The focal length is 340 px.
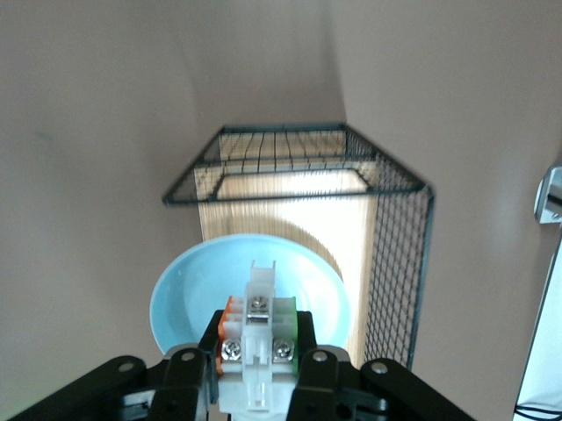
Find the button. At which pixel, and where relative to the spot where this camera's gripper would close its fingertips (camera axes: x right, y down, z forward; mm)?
[258, 346], offset (1, -13, -40)

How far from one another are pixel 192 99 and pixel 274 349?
0.35 m

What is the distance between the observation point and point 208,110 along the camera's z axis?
1.347 ft

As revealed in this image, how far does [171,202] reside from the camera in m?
0.20

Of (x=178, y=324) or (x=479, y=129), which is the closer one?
(x=178, y=324)

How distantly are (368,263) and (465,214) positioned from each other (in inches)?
9.34

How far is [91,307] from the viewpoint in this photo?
51.1 centimetres

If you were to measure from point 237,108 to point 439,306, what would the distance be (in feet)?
1.39

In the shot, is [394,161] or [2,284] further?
[2,284]

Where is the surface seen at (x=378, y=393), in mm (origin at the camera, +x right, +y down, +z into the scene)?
(29, 54, 102)

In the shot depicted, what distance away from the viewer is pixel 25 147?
421 mm

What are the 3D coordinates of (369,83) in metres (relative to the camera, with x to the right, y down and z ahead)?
(0.102, -0.156, 0.404)

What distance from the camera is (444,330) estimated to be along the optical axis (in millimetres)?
550

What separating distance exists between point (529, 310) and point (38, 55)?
767 millimetres

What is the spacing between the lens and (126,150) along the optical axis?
42.6 centimetres

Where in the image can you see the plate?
(198,289)

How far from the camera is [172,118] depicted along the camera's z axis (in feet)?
1.36

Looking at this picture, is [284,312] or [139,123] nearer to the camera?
[284,312]

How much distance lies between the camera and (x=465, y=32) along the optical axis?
386mm
